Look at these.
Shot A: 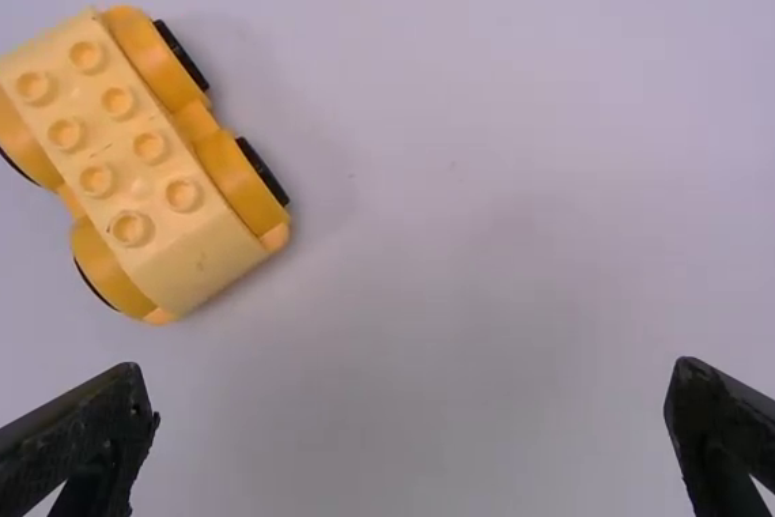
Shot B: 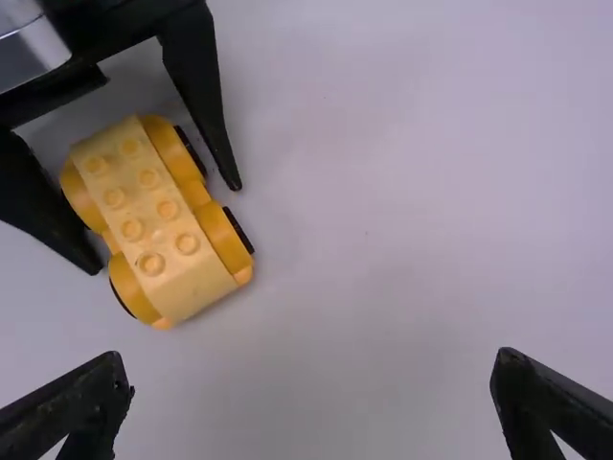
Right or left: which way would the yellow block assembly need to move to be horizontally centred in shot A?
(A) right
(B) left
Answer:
(A)
